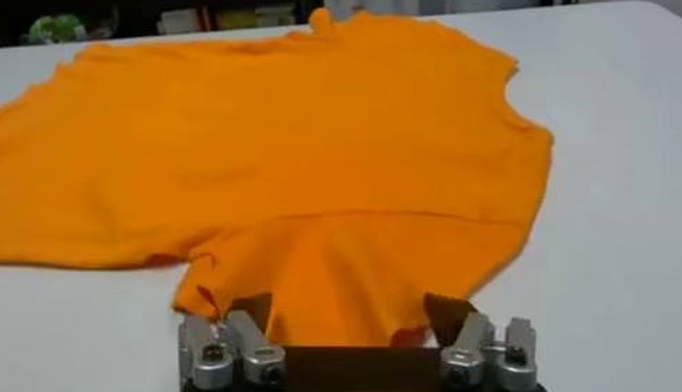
Compute the depth of the spot at column 53, row 146 in camera coordinates.
(1) 417 mm (2) 201 mm
Answer: (1)
Compute the depth of the spot at column 214, row 377 in camera coordinates.
(1) 82 mm (2) 147 mm
Answer: (2)
Compute the depth of the spot at column 614, row 171 in camera coordinates.
(1) 160 mm (2) 314 mm (3) 224 mm (4) 114 mm
Answer: (2)
Compute the depth of the spot at column 11, row 73 in camera coordinates.
(1) 617 mm (2) 1313 mm
Answer: (1)
Compute the depth of the spot at column 581, row 146 in camera coordinates.
(1) 76 mm (2) 343 mm (3) 208 mm (4) 125 mm
Answer: (2)
Compute the depth of the spot at column 623, row 32 in camera coordinates.
(1) 363 mm (2) 516 mm
Answer: (2)
So how far is the spot at column 614, row 171 from the spot at column 11, row 73?
(1) 718 mm (2) 1015 mm (3) 1436 mm
Answer: (1)
